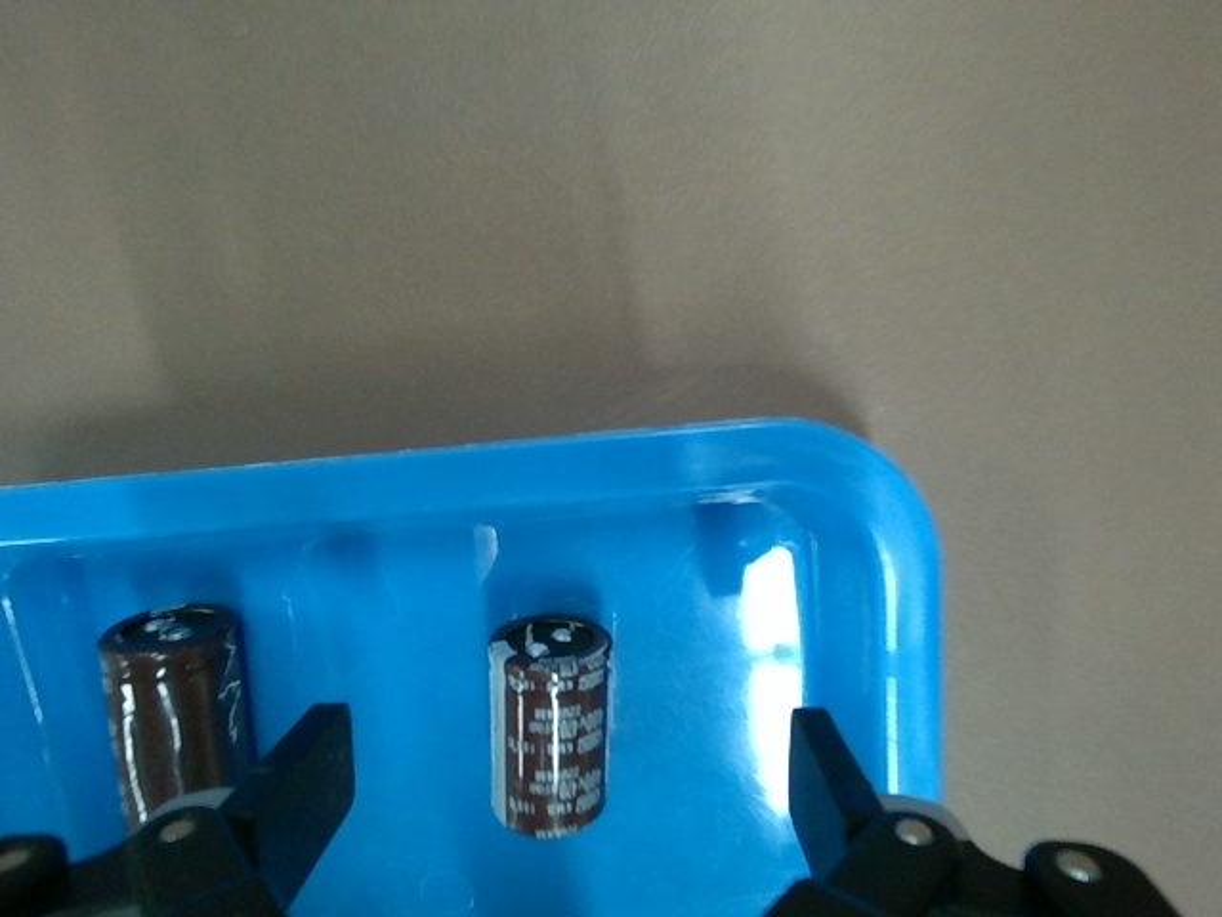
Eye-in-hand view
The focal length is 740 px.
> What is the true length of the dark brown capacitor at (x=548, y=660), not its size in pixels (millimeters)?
About 53 millimeters.
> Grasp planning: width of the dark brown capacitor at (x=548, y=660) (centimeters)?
About 2.7 centimeters.
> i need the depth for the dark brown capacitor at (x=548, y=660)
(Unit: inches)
About 6.7 inches.
